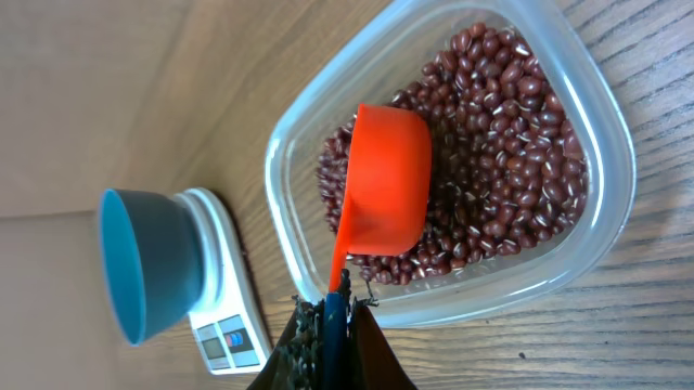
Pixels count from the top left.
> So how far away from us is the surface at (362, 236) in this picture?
13.0 cm
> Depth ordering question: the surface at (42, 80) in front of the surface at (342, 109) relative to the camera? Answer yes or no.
no
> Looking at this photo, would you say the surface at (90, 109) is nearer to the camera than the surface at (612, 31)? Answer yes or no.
no
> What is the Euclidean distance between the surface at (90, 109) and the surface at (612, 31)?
68.3 cm
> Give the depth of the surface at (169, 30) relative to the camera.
46.5 cm
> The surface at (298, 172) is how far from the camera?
20.6 cm
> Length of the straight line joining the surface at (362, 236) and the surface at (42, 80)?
57.8 cm
